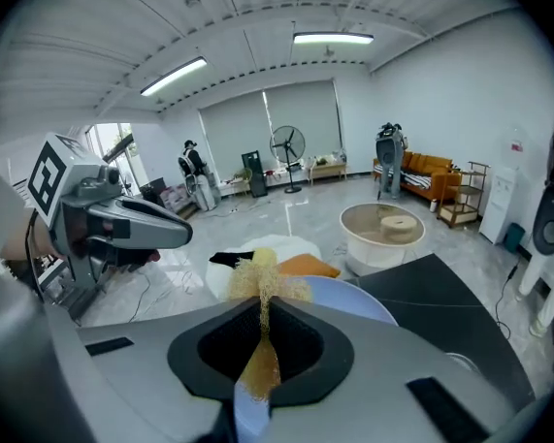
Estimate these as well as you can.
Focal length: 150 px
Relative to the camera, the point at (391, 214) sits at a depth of 1.0 meters.
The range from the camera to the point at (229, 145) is 3.2 meters.
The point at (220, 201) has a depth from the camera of 3.6 meters.
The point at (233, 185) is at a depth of 3.5 meters.
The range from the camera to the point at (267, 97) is 2.7 meters.
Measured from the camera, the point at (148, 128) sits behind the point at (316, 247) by 1.6 meters.
